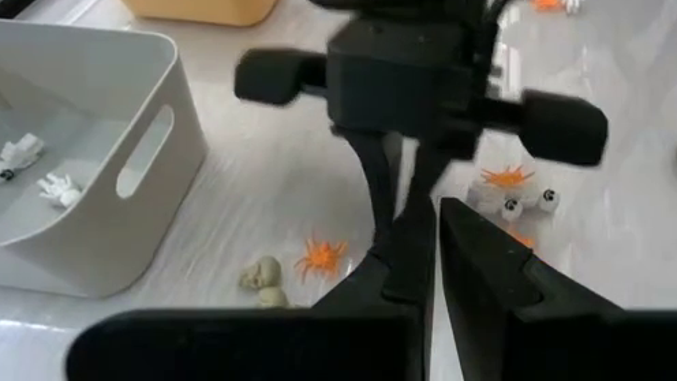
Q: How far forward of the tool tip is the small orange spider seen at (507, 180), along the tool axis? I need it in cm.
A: 16.5
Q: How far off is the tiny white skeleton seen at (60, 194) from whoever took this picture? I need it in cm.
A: 26.7
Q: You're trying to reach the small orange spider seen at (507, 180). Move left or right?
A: right
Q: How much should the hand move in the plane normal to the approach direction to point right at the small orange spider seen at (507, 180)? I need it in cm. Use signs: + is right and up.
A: (6.1, -6.8)
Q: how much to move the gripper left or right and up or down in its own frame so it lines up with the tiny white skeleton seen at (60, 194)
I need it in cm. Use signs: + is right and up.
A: (-21.6, -6.8)
